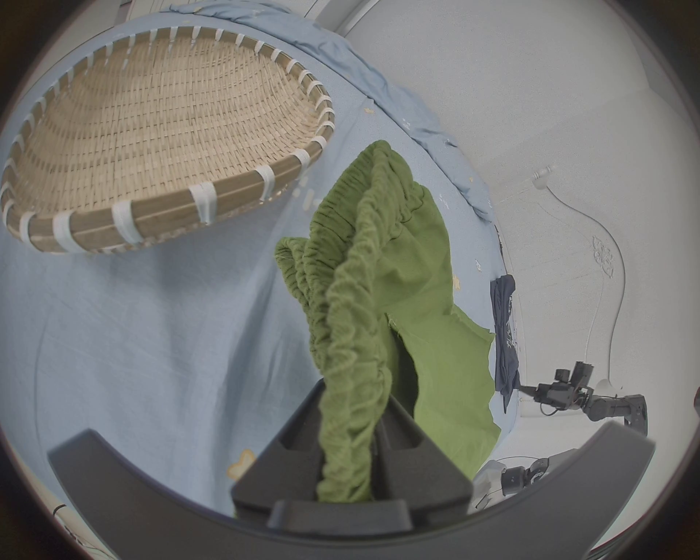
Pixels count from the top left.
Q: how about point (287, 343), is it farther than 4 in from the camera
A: yes
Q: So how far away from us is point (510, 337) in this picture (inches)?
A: 24.1 in
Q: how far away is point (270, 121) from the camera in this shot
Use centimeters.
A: 16.2 cm
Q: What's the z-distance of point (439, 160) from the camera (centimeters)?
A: 55.9 cm
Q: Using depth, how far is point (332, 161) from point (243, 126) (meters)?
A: 0.117 m
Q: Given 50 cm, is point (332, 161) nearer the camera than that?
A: yes
